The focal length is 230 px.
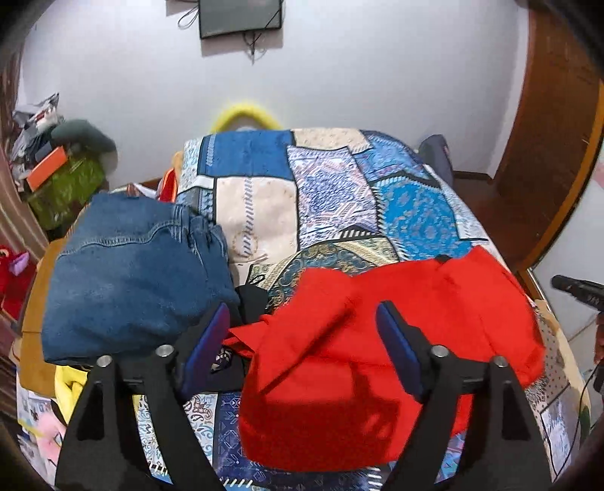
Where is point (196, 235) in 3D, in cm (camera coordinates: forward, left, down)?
(25.8, 13.0, -0.9)

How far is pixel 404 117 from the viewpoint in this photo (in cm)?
119.1

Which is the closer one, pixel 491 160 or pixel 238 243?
pixel 238 243

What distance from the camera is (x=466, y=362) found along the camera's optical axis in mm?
61

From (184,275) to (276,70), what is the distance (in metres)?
1.161

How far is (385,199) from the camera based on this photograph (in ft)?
1.427

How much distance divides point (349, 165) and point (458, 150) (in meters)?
1.496

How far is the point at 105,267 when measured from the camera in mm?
173

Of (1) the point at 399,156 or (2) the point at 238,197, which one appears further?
(1) the point at 399,156

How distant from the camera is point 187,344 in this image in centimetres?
7.5

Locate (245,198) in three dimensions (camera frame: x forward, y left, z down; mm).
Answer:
(421, 109, -84)

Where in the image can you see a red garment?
[359, 340]

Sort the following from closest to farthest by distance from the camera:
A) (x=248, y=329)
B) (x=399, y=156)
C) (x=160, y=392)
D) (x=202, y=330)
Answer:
(x=160, y=392), (x=202, y=330), (x=248, y=329), (x=399, y=156)

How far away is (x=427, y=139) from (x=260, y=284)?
1445 mm

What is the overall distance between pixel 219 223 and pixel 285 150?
0.263 meters

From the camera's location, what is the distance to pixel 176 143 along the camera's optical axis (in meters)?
1.083

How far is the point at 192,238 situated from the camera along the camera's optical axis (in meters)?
0.252

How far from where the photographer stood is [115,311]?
14.5cm
